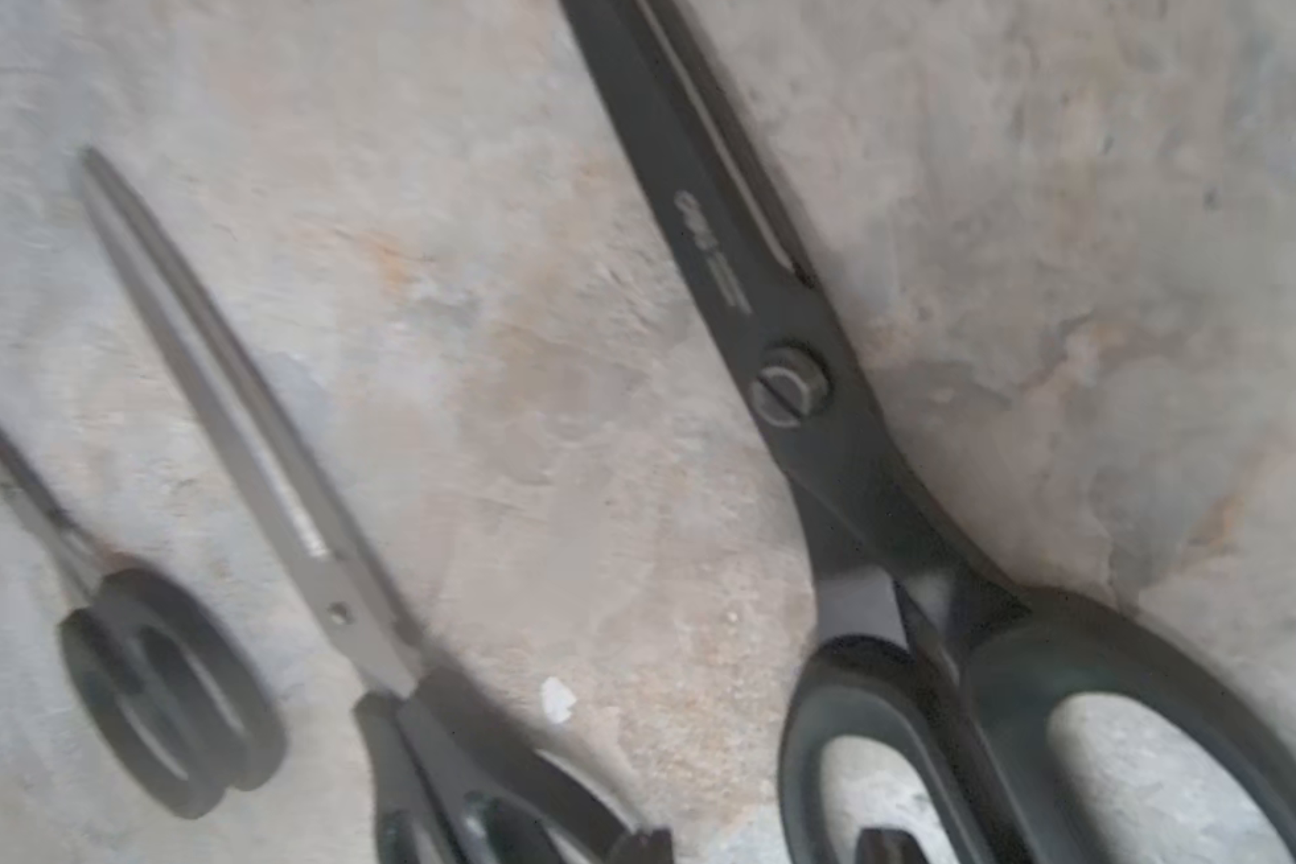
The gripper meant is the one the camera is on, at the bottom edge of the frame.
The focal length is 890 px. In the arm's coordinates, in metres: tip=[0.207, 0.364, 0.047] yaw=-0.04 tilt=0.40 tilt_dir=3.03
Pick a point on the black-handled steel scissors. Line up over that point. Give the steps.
Black-handled steel scissors: at (946, 665)
Where the gripper would land: (877, 621)
Offset right in the image ≈ 0.011 m
Offset up in the image ≈ -0.003 m
Image right, in the arm's axes = (cos(yaw), sin(yaw)) = (cos(-0.04), sin(-0.04)) = (0.999, -0.040)
Image up, in the arm's axes = (-sin(yaw), cos(yaw)) = (0.040, 0.999)
Move = offset right × image right + offset up × image up = 0.011 × (0.999, -0.040) + (-0.003) × (0.040, 0.999) = (0.011, -0.003) m
Target = tip + move = (0.207, 0.364) + (0.011, -0.003) = (0.218, 0.361) m
Distance to move = √(0.011² + (-0.003)²) = 0.011 m
Lined up before moving (within 0.02 m)? 0.011 < 0.02, so yes
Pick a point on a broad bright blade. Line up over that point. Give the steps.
Broad bright blade: at (286, 489)
Where the gripper would land: (877, 621)
Offset right in the image ≈ -0.118 m
Offset up in the image ≈ -0.011 m, ignoring height (the point only appears above the landing spot because of the viewpoint)
Image right, in the arm's axes = (cos(yaw), sin(yaw)) = (cos(-0.04), sin(-0.04)) = (0.999, -0.040)
Image up, in the arm's axes = (-sin(yaw), cos(yaw)) = (0.040, 0.999)
Move = offset right × image right + offset up × image up = -0.118 × (0.999, -0.040) + (-0.011) × (0.040, 0.999) = (-0.118, -0.006) m
Target = tip + move = (0.207, 0.364) + (-0.118, -0.006) = (0.089, 0.358) m
Distance to move = √((-0.118)² + (-0.006)²) = 0.118 m
Lined up before moving (within 0.02 m)? 0.118 ≥ 0.02, so no
